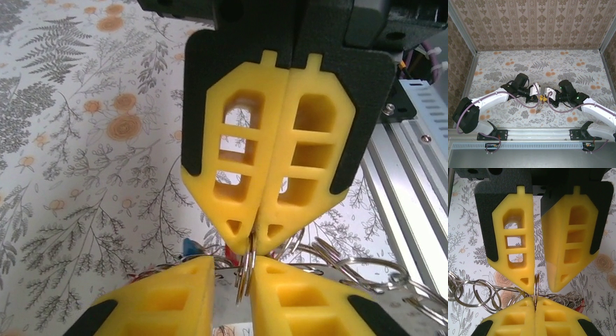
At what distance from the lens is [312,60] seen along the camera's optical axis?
6.8cm

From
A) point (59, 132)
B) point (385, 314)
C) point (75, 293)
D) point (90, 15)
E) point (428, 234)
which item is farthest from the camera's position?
point (90, 15)

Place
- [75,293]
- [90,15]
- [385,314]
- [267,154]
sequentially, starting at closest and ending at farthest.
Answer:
[385,314] < [267,154] < [75,293] < [90,15]

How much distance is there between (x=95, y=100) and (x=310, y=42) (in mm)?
328

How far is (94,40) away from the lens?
1.307 ft

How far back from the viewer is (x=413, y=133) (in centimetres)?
30.8

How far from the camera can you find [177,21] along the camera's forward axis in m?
0.42

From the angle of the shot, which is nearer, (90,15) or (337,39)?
(337,39)

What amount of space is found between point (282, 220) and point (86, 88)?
13.56 inches

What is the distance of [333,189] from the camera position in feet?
0.27

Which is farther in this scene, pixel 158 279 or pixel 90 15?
pixel 90 15

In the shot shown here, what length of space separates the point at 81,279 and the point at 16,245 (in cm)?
7.0

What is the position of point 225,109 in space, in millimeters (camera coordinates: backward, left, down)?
(-78, 0, -17)

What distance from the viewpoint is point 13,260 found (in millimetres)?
233

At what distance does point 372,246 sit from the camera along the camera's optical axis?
0.24 m

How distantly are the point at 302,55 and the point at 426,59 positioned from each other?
420 millimetres

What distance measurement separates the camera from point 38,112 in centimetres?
32.3

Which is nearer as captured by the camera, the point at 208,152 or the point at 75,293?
the point at 208,152

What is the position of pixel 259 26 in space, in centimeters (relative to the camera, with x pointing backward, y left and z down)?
(-6.6, -0.8, -3.5)

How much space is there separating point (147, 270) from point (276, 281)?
0.610 ft

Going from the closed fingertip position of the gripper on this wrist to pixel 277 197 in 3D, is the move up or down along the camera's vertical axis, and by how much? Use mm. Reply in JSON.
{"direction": "up", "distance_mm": 25}

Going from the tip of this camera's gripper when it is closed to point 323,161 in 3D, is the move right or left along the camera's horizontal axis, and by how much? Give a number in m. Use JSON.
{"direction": "right", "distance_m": 0.027}

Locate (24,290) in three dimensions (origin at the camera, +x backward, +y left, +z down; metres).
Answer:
(-0.221, 0.165, 0.100)

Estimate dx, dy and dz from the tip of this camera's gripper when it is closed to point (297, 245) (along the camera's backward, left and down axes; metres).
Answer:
(-0.138, -0.059, 0.032)

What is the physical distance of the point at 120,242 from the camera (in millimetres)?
243

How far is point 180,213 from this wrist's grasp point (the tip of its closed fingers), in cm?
17.0

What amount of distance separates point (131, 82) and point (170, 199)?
179 millimetres
